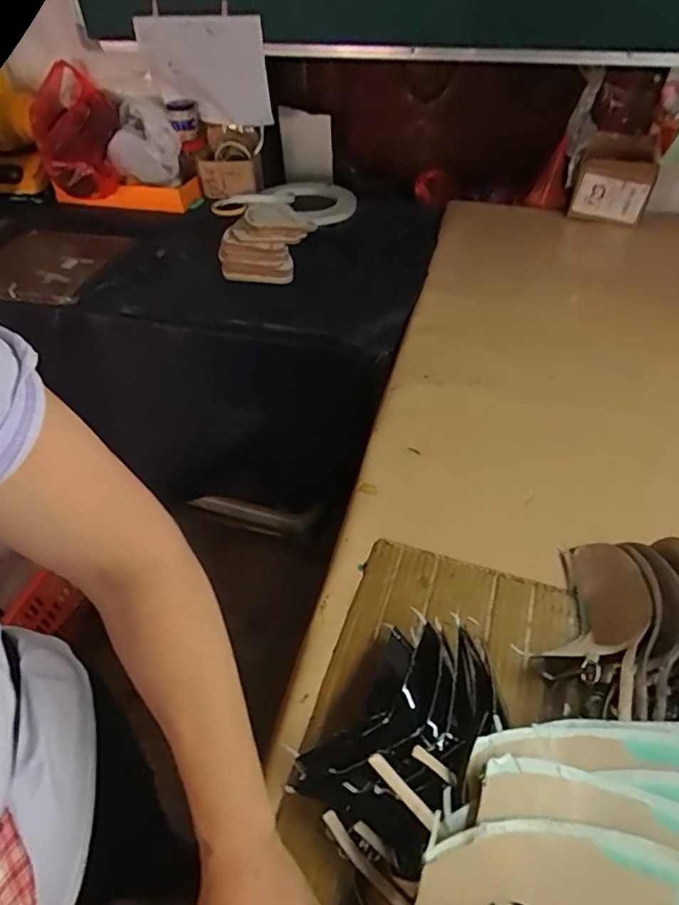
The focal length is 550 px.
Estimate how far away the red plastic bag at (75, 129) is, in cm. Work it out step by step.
Edge pixels: (72, 63), (77, 198)
Actual size ≈ 31.0 cm
Size in pixels = √((77 − 72)² + (198 − 63)²) = 135 px
Distance = focal length × actual size / size in pixels = 550 × 31.0 / 135 = 126.3 cm
